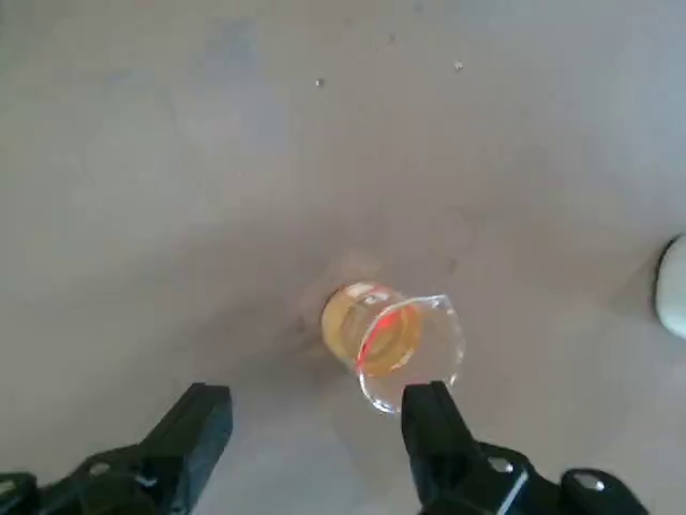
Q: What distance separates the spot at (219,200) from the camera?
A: around 30.4 cm
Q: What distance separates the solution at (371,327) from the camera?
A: around 25.7 cm
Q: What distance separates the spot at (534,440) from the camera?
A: around 43.9 cm
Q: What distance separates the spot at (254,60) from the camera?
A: around 29.9 cm
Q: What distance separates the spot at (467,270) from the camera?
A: around 38.2 cm
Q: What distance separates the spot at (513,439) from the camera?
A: around 42.9 cm
